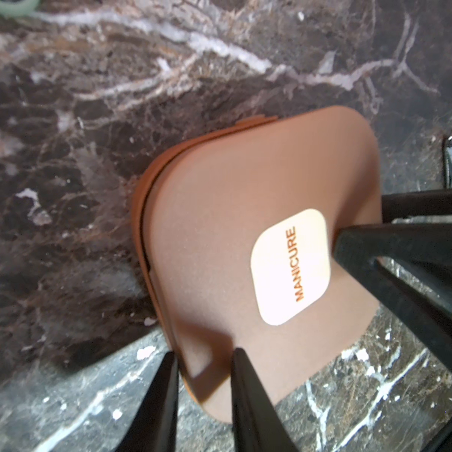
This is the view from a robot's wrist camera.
The correct sideways move for the gripper to line up with the cream MANICURE label is to the right.
best vertical move in the frame to get away from the cream MANICURE label: down
Vertical direction in the photo, the brown rounded-square plastic case located at <233, 182> to the cream MANICURE label: down.
